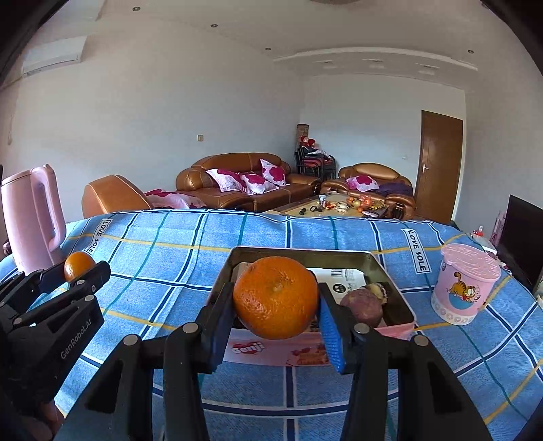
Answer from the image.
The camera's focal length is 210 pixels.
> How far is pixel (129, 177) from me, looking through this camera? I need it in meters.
1.83 metres.
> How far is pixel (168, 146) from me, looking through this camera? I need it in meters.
2.12 metres.
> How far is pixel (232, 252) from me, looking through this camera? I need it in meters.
0.28 metres.
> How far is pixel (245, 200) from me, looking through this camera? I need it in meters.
2.10 metres.
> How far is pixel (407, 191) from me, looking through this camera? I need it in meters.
2.77 metres.
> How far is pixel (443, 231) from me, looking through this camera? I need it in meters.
0.33 metres.
